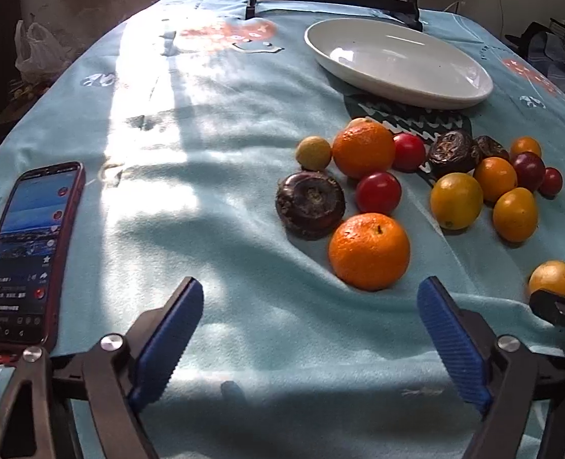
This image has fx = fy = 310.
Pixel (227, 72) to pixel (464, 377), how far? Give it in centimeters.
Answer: 35.4 cm.
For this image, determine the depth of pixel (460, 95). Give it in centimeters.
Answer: 31.7 cm.
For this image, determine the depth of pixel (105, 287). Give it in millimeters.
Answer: 166 mm.
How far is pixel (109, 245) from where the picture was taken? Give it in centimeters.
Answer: 18.3 cm.
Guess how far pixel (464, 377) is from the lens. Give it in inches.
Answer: 2.7 in.
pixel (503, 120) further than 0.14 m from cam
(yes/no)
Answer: Yes.
